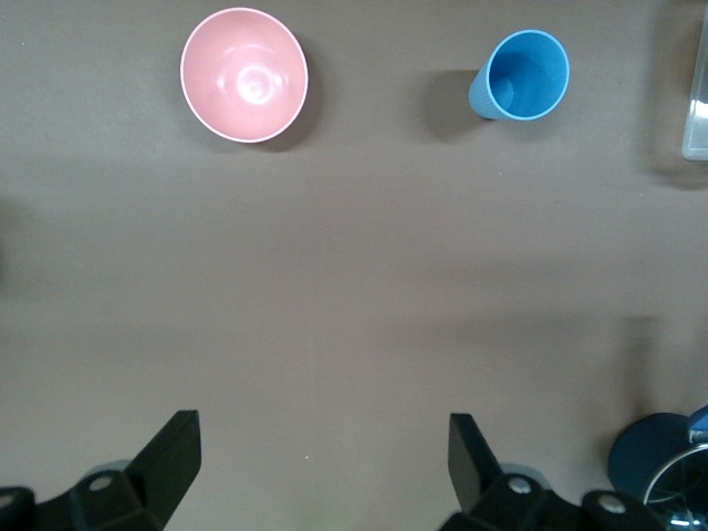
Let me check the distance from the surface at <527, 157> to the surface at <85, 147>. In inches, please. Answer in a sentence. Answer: I'd say 21 inches.
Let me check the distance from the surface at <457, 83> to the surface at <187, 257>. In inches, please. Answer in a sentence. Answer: I'd say 16 inches.
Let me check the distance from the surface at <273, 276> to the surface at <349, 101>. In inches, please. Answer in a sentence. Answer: I'd say 9 inches.
